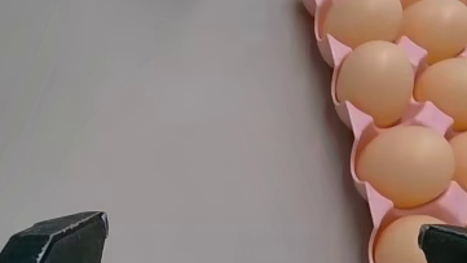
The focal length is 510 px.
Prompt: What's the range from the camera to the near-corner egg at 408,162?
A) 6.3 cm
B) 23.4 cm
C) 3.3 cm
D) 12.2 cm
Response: B

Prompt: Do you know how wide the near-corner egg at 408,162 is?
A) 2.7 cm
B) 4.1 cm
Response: B

